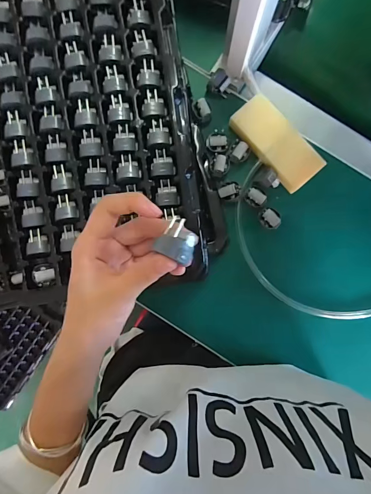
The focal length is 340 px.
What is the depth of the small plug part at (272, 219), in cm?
41.9
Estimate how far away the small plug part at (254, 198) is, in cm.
41.7
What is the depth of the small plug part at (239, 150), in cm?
41.8
